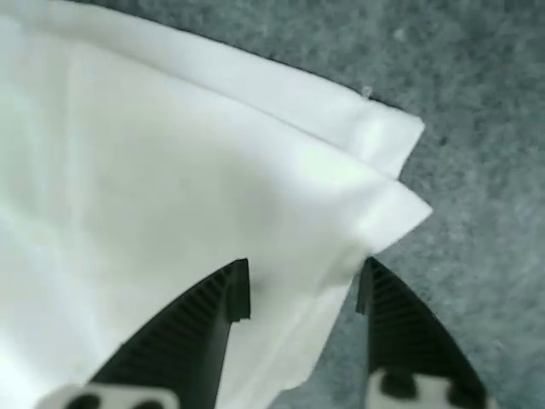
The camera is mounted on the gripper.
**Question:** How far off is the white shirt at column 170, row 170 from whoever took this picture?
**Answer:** 5.0 inches

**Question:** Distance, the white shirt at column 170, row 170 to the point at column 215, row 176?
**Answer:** 0.6 inches

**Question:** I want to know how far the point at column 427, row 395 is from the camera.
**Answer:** 2.8 inches

